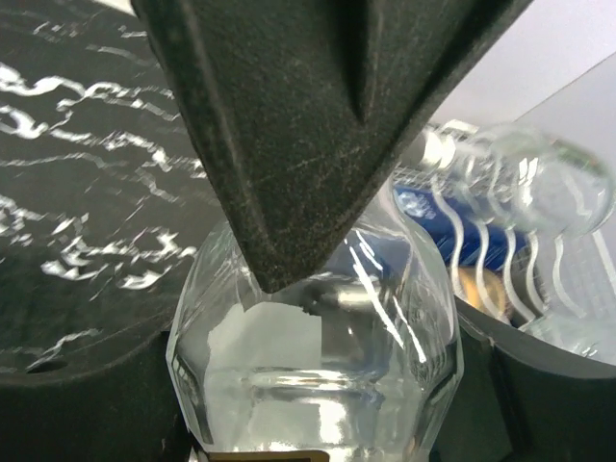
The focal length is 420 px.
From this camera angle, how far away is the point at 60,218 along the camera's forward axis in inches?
12.67

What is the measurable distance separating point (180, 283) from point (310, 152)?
311 millimetres

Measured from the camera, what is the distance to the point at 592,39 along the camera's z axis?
551 mm

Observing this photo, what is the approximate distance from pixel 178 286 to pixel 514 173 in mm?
293

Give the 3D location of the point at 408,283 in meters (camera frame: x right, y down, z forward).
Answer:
(0.023, 0.012, 0.093)

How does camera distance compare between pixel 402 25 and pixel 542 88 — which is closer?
pixel 402 25

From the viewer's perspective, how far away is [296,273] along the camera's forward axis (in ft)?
0.254

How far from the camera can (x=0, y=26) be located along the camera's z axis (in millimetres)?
357

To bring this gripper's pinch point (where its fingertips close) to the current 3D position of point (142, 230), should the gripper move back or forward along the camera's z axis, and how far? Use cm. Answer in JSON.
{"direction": "forward", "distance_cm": 20.0}

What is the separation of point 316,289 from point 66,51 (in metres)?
0.402

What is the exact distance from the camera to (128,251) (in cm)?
33.6

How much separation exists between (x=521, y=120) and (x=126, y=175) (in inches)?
24.95

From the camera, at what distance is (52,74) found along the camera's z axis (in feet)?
1.191

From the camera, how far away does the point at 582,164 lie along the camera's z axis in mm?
354

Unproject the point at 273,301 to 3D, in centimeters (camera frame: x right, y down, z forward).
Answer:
(-0.7, 1.5, 8.6)

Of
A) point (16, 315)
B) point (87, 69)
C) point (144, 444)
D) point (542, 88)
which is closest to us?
point (144, 444)

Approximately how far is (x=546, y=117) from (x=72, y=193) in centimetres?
67.1

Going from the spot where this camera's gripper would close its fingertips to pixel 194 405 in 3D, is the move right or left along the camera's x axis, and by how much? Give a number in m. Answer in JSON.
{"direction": "left", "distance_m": 0.028}

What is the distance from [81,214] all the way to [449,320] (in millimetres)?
314

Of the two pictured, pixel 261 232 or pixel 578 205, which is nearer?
pixel 261 232

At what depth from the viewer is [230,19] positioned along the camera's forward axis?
0.144 ft

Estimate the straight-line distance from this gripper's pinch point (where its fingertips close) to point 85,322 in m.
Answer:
0.229

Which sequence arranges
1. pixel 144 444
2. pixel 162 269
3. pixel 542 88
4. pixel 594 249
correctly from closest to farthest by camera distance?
pixel 144 444 → pixel 162 269 → pixel 594 249 → pixel 542 88

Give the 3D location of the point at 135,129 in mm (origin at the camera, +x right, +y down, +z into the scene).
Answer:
(-155, -91, 381)

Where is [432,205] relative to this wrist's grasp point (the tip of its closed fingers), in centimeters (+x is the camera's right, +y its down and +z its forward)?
(10.6, -4.3, 21.7)

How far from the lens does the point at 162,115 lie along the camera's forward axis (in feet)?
1.314

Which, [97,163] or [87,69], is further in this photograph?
[87,69]
